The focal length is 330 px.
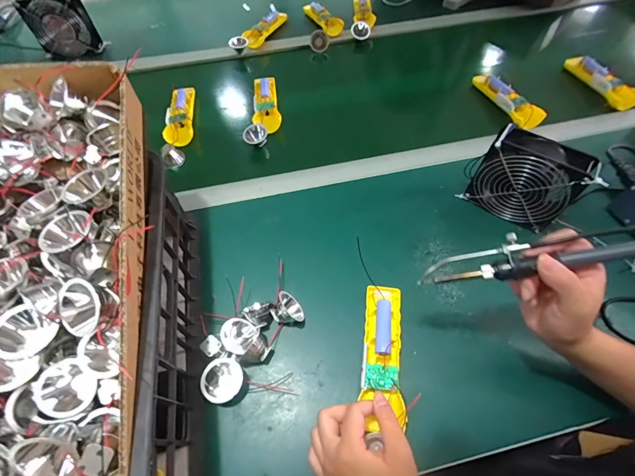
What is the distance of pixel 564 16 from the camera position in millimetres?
794

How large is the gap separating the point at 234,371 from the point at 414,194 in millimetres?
369

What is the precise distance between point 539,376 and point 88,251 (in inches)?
19.10

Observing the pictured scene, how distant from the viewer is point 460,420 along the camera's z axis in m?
0.361

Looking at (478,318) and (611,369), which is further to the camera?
(478,318)

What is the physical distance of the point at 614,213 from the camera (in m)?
0.479

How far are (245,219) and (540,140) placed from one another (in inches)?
16.27

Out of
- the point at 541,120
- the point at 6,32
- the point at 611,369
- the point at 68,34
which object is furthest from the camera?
the point at 6,32

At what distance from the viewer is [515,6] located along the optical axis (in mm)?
799

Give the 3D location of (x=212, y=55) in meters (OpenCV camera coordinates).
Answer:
(-0.241, -0.417, 0.750)

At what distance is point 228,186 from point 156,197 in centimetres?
18.8

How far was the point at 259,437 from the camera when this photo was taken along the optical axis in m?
0.352

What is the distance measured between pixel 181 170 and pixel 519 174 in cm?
54.0

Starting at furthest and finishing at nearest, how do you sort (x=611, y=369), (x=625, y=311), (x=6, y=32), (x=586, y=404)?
1. (x=6, y=32)
2. (x=625, y=311)
3. (x=586, y=404)
4. (x=611, y=369)

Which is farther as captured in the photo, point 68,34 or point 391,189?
point 68,34

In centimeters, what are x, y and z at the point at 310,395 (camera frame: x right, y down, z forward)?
(-0.8, 18.1, 37.6)

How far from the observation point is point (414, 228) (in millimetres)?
493

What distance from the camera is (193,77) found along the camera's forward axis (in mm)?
751

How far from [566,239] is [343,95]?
2.576 ft

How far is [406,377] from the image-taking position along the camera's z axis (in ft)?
1.275

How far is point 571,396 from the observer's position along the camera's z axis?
14.17 inches

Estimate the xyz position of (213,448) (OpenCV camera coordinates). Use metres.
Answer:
(-0.109, 0.221, 0.344)

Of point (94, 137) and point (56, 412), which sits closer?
point (56, 412)
